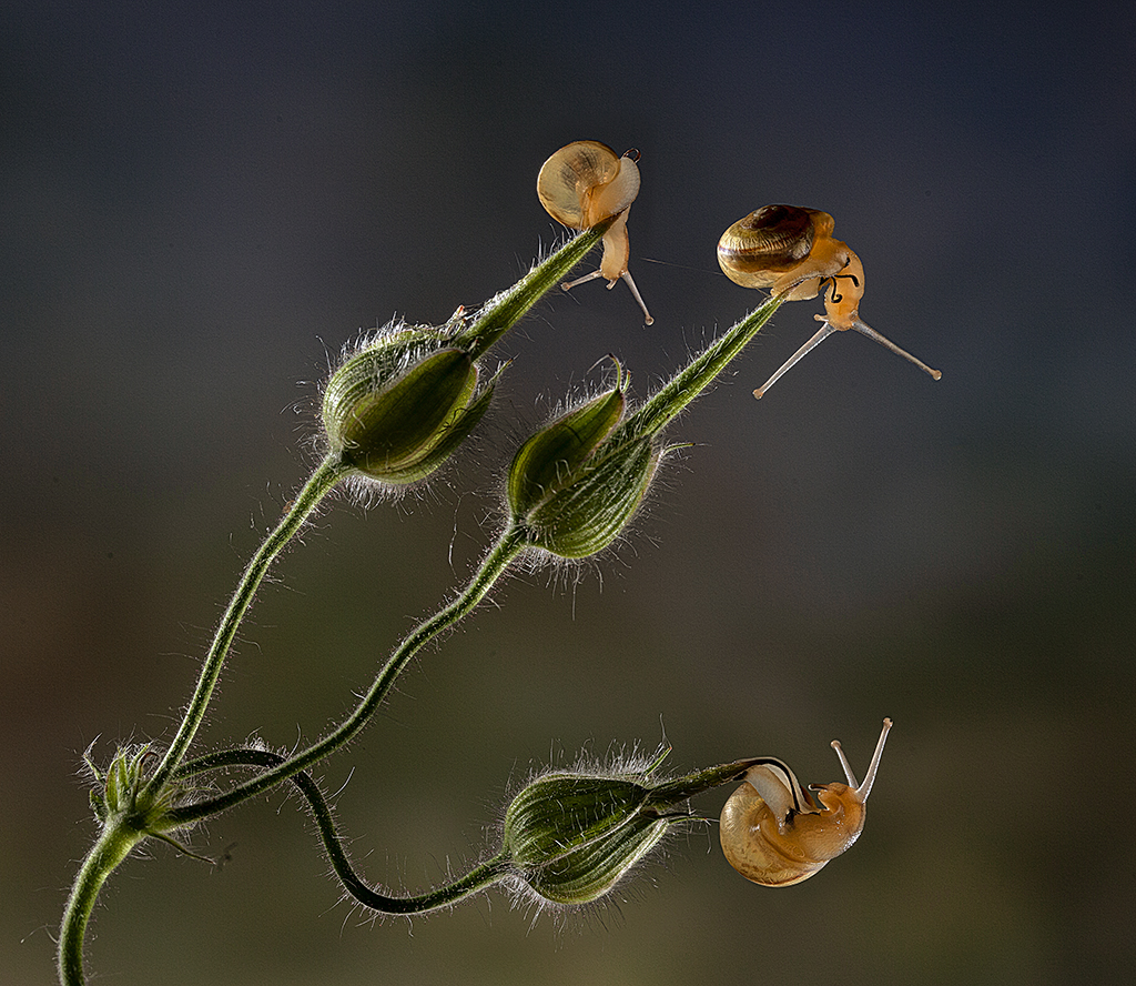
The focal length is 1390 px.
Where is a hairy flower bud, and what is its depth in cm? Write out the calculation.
Position in the image: (597, 825)
Edge pixels: (510, 861), (751, 761)
Size in pixels = √((751 − 510)² + (861 − 761)²) = 261 px
Actual size ≈ 1.6 cm
Depth = focal length × actual size / size in pixels = 1390 × 1.6 / 261 = 8.5 cm
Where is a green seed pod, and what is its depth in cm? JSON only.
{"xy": [403, 408], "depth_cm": 8.2}
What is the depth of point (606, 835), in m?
0.085
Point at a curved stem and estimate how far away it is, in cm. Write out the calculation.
Position in the image: (377, 690)
Edge pixels: (173, 823), (524, 546)
Size in pixels = √((524 − 173)² + (823 − 546)²) = 447 px
Actual size ≈ 2.5 cm
Depth = focal length × actual size / size in pixels = 1390 × 2.5 / 447 = 7.8 cm
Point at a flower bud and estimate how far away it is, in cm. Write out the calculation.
Position in the image: (579, 479)
Edge pixels: (534, 545), (622, 392)
Size in pixels = √((622 − 534)² + (545 − 392)²) = 177 px
Actual size ≈ 1.1 cm
Depth = focal length × actual size / size in pixels = 1390 × 1.1 / 177 = 8.6 cm
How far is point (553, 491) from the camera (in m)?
0.083
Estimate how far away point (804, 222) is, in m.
0.085
